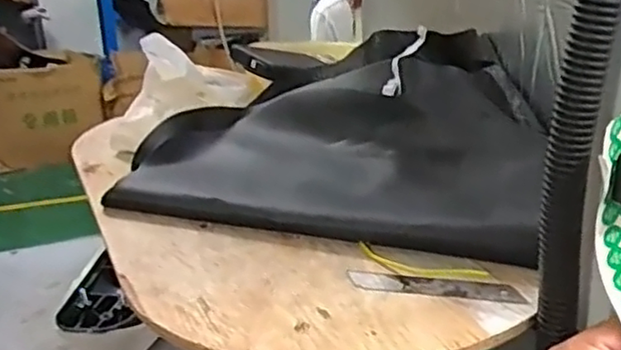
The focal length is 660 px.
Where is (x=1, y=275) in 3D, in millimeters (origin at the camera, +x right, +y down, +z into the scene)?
(-514, 170, 1194)

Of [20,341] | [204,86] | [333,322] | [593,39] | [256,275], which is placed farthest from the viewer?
[20,341]

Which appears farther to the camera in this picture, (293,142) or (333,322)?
(293,142)

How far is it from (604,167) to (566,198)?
36 mm

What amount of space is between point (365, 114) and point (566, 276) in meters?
0.247

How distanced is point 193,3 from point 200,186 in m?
0.376

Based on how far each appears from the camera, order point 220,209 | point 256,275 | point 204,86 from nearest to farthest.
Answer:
point 256,275, point 220,209, point 204,86

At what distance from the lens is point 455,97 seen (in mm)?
495

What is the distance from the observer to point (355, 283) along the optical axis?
0.387m

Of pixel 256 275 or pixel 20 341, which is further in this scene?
pixel 20 341

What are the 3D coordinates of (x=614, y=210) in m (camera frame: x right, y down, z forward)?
(0.146, 0.017, 0.302)

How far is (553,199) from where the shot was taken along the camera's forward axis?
0.321m

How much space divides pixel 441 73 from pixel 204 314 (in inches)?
10.30

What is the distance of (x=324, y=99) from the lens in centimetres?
55.6

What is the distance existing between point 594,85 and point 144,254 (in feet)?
0.931

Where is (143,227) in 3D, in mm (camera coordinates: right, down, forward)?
(-113, 36, 472)

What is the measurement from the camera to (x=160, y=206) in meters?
0.479

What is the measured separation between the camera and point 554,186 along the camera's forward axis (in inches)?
12.53

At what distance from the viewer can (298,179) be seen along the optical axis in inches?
19.23

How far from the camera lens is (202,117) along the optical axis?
23.32 inches

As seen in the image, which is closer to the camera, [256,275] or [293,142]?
[256,275]

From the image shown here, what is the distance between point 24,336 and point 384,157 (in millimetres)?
624

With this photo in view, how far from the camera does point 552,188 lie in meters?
0.319
